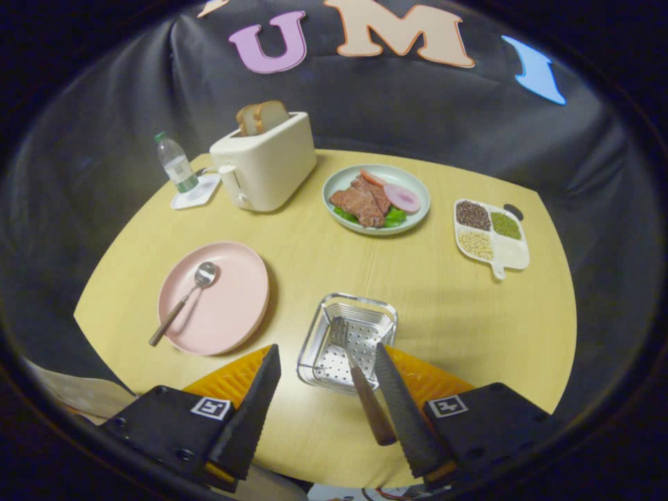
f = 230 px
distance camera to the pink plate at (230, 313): 31.5 cm
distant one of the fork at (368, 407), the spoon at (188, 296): the spoon
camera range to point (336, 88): 49.2 cm
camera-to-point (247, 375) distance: 9.3 cm
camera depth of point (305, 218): 43.6 cm
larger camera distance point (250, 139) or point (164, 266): point (164, 266)
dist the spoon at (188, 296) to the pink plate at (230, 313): 8.4 cm
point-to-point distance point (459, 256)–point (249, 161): 40.0 cm
